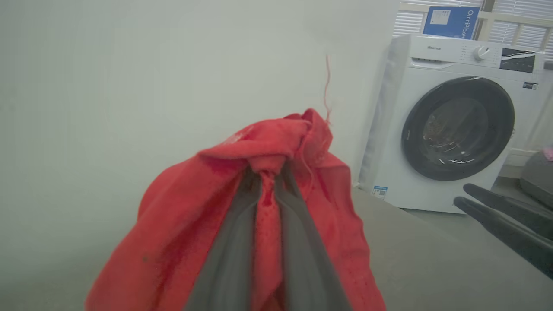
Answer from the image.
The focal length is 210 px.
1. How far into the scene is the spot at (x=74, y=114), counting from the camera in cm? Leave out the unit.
38.6
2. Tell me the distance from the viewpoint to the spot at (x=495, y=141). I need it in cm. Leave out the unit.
91.9
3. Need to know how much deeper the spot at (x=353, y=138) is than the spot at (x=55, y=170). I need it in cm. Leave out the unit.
61.3
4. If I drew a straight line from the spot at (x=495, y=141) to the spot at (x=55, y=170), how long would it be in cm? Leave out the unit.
153.3
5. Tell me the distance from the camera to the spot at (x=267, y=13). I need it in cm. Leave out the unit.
56.7
